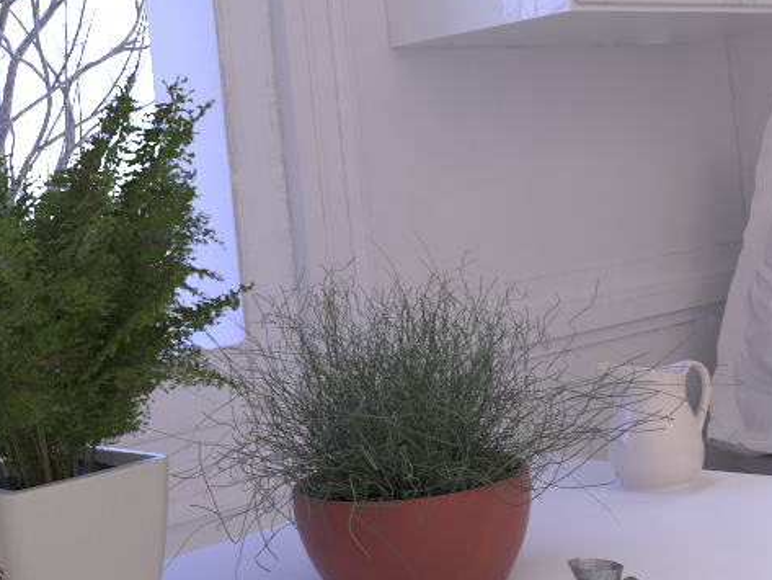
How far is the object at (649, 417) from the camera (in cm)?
177.3
